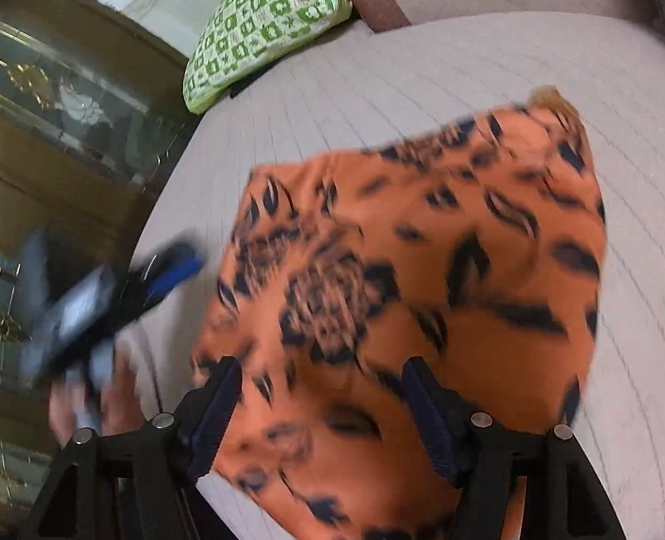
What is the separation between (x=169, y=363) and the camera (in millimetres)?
370

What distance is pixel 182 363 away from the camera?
1.145 feet

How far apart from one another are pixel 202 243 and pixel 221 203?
6.7 cm

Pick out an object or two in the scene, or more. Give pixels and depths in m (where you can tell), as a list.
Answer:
- garment [411,278]
- bed [411,58]: 0.314 m
- green patterned pillow [261,15]

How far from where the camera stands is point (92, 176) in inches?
33.64

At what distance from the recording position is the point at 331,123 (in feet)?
1.140

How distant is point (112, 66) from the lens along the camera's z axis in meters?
0.738

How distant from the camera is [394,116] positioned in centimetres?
28.7

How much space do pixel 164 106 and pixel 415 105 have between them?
114.9 centimetres

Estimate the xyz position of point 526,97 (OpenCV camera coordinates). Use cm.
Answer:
(18.0, -15.9, 20.1)

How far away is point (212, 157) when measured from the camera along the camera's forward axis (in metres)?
0.546

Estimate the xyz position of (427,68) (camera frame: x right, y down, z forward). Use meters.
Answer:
(0.116, -0.241, 0.289)

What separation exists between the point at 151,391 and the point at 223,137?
50.2 centimetres

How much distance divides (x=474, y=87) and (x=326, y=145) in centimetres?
18.2

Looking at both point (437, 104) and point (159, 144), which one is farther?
point (159, 144)

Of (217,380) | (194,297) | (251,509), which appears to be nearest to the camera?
(217,380)

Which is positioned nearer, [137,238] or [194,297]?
[194,297]

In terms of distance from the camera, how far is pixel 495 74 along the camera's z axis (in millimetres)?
229
